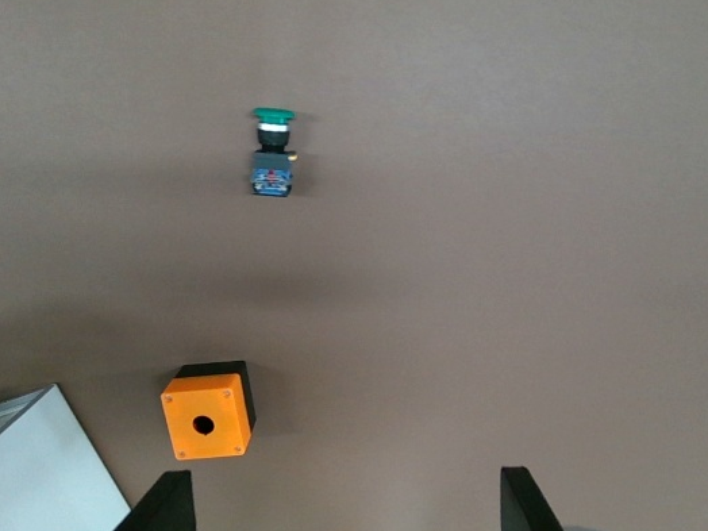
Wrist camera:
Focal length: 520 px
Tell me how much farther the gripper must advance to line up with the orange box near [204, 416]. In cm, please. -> 35.9 cm
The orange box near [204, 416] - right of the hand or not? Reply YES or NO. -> NO
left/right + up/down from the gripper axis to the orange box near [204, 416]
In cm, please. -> left by 16.6 cm, down by 11.5 cm
